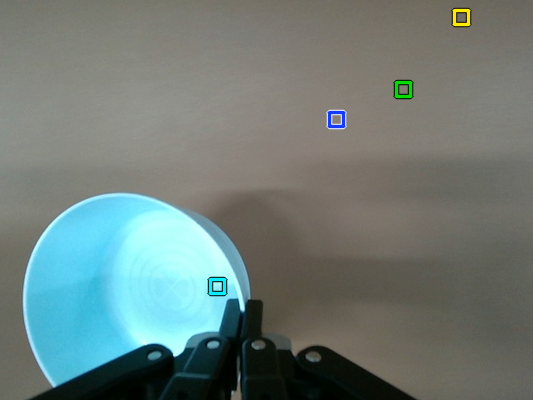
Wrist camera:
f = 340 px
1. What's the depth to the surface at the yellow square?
210 millimeters
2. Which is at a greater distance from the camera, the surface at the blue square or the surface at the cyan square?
the surface at the blue square
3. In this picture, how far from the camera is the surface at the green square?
223 millimeters
